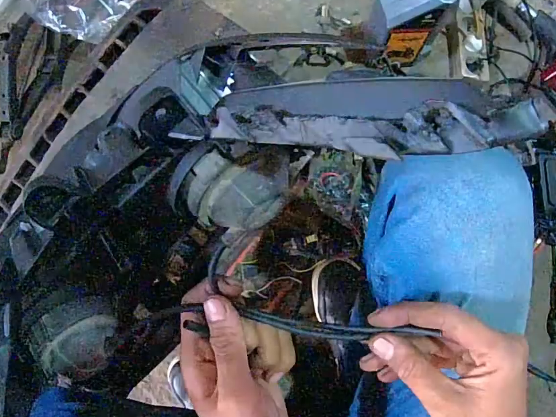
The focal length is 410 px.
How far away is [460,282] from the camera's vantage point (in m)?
0.247

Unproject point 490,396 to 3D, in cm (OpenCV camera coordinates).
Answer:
(12.8, 10.8, 20.4)

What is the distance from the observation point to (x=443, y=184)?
9.22 inches

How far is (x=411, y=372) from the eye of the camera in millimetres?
233

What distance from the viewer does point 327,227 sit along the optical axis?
2.110 ft

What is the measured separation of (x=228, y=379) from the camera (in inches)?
9.45

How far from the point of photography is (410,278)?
0.271m

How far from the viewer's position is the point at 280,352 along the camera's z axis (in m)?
0.279

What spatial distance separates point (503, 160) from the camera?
0.235 meters

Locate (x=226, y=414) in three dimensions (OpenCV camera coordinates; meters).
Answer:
(-0.034, 0.128, 0.235)

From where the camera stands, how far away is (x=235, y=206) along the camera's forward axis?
0.239 metres

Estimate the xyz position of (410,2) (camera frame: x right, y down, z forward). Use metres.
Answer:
(0.175, -0.294, 0.502)
